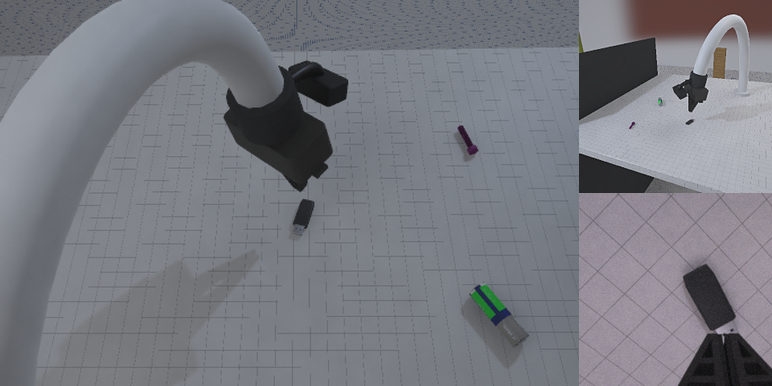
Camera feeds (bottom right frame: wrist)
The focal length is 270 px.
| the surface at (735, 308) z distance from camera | 162 millimetres |
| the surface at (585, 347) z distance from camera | 162 millimetres |
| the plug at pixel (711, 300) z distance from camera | 152 millimetres |
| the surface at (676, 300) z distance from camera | 158 millimetres |
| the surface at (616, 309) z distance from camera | 157 millimetres |
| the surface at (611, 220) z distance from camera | 142 millimetres |
